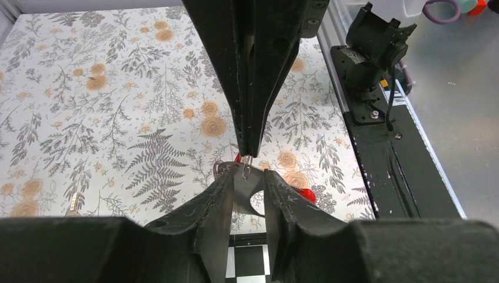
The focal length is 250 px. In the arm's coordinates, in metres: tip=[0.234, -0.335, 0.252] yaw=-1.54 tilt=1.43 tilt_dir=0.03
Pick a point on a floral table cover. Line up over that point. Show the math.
Floral table cover: at (116, 131)
Where the gripper would land: (252, 246)
Offset right in the image ≈ -0.241 m
Offset up in the image ≈ 0.194 m
Image right, in the arm's axes = (cos(yaw), sin(yaw)) = (cos(-1.54), sin(-1.54)) = (0.031, -1.000)
Image up, in the arm's axes = (-sin(yaw), cos(yaw)) = (1.000, 0.031)
Move = offset right × image right + offset up × image up = -0.241 × (0.031, -1.000) + 0.194 × (1.000, 0.031) = (0.187, 0.247) m
Target = tip + move = (0.234, -0.335) + (0.187, 0.247) = (0.421, -0.088) m
Distance to move = √(0.187² + 0.247²) = 0.310 m
Lined up before moving (within 0.02 m)? 0.310 ≥ 0.02, so no
